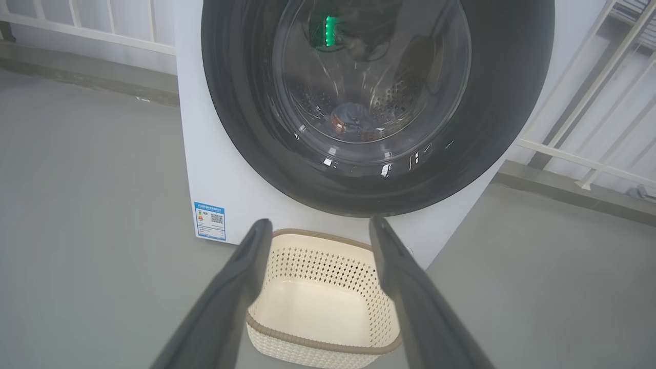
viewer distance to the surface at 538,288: 79.8 cm
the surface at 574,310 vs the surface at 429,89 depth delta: 33.6 cm
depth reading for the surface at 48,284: 47.0 cm
